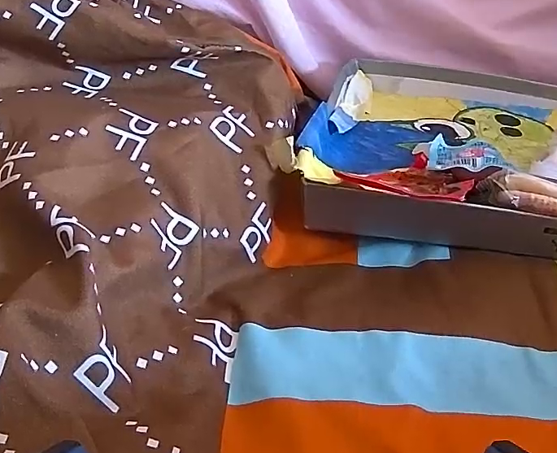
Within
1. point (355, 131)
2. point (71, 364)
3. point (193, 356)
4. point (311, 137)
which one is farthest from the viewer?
point (355, 131)

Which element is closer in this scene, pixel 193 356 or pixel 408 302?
pixel 193 356

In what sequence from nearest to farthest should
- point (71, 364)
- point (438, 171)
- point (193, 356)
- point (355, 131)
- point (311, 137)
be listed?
point (71, 364) < point (193, 356) < point (438, 171) < point (311, 137) < point (355, 131)

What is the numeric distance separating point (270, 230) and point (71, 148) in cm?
13.6

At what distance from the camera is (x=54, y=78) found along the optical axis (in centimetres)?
38.3

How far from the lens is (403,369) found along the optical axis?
303 millimetres

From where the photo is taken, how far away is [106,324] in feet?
0.871

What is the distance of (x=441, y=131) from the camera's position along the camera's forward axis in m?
0.519

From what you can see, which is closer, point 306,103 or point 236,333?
point 236,333

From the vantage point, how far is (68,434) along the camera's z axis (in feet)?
0.690

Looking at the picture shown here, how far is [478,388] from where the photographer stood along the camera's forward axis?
0.991ft

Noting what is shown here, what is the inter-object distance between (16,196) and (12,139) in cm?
5.2

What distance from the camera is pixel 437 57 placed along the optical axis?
577 millimetres

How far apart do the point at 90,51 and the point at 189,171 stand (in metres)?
0.112

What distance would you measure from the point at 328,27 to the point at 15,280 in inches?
16.08

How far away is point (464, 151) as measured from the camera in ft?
1.339

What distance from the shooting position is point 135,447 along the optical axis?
22.7 cm

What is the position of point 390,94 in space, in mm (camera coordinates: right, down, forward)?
(108, -130, 579)

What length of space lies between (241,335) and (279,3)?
0.363m

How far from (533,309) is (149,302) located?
22.1 cm

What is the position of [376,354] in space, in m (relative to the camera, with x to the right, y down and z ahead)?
(0.051, 0.066, 0.308)

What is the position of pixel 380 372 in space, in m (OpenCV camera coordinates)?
(0.052, 0.073, 0.300)

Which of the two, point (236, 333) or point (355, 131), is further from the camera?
point (355, 131)
